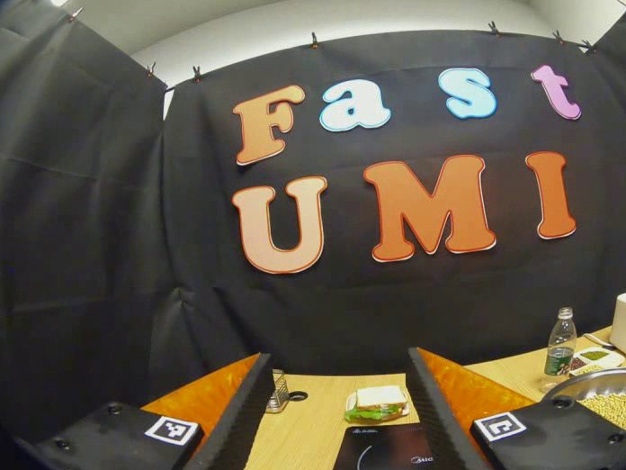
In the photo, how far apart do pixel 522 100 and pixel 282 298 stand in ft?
3.699

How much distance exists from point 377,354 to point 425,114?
0.865 metres

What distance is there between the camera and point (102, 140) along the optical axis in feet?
2.696

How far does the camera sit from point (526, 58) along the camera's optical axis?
66.7 cm

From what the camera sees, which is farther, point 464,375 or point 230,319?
point 230,319

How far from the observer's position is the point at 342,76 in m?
0.925

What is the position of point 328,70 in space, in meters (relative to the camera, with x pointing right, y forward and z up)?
(0.052, 0.951, 0.733)

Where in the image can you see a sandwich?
[376,403]

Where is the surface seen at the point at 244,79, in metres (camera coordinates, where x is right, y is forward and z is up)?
(-0.327, 1.099, 0.798)

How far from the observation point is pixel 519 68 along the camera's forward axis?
68.0 cm

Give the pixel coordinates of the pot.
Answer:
(596, 389)

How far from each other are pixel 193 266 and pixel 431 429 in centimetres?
108.9

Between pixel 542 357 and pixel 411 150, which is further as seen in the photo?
pixel 411 150

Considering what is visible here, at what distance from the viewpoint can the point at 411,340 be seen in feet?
2.429

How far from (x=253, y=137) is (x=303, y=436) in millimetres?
1074

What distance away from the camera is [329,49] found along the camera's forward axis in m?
0.973

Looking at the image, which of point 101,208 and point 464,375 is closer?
point 464,375

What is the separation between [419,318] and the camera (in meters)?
0.740

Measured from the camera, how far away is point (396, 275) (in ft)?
2.554
